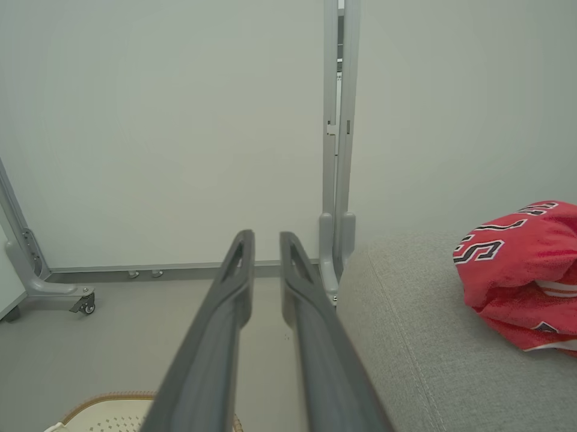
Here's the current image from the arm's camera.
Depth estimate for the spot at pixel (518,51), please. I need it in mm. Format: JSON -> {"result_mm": 741}
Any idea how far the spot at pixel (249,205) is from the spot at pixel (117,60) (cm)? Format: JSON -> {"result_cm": 51.4}
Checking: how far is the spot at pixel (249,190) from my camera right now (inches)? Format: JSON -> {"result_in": 33.7}
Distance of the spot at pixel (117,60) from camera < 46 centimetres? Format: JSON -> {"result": false}
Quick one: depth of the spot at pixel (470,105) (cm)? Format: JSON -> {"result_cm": 78.9}
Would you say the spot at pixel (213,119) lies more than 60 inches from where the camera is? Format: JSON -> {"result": false}
